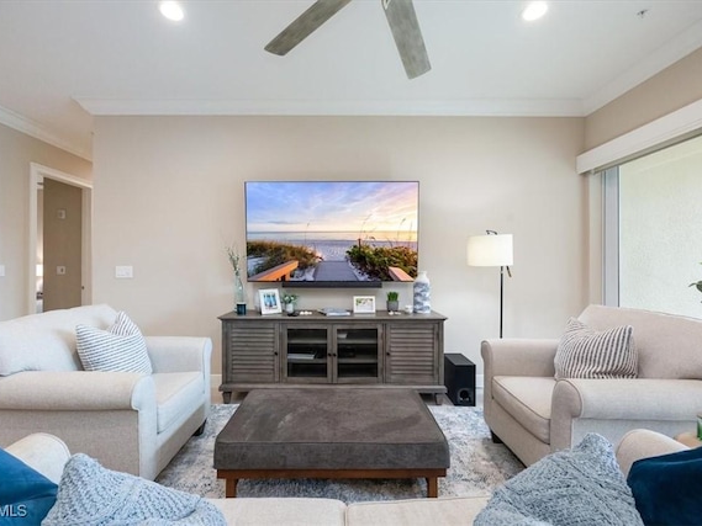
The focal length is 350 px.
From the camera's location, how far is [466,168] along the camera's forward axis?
3.35m

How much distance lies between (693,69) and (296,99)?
2.88 m

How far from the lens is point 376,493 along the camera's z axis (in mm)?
1693

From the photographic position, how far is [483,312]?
3361 millimetres

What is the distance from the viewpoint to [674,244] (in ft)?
8.69

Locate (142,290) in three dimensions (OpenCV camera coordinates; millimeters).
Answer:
(-1980, 256, 3215)

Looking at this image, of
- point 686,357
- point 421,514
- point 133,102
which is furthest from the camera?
point 133,102

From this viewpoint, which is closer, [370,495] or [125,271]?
[370,495]

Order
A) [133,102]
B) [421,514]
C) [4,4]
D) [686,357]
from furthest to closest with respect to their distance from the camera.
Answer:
1. [133,102]
2. [4,4]
3. [686,357]
4. [421,514]

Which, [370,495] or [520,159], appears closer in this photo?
[370,495]

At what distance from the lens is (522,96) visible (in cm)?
321

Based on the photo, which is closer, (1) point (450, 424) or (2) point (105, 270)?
(1) point (450, 424)

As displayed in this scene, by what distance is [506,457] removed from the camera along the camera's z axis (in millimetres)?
2072

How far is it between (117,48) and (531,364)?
139 inches

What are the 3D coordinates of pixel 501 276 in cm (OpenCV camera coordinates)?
(128, 11, 303)

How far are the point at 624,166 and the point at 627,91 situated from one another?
0.60 metres

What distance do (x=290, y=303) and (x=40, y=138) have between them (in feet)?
11.4

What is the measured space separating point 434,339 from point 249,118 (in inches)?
103

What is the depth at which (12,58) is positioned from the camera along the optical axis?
2489mm

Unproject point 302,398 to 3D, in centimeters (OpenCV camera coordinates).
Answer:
(-27, 76, 194)

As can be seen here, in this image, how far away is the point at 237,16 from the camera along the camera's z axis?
213 cm

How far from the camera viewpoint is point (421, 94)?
313cm

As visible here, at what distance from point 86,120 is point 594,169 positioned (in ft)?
16.2
